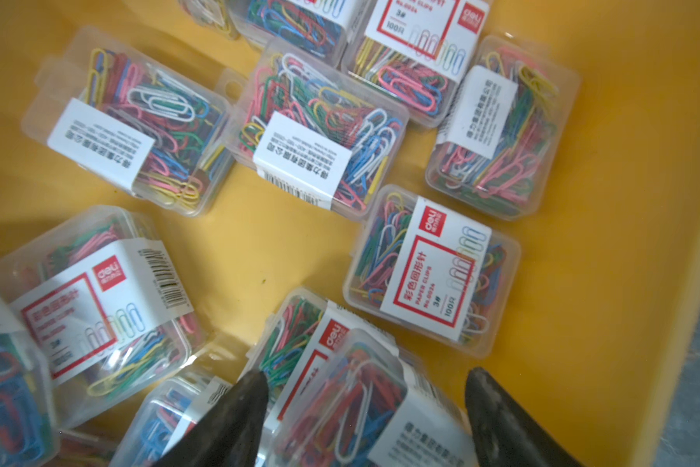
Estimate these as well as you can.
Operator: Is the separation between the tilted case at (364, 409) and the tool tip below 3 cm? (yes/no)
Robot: Yes
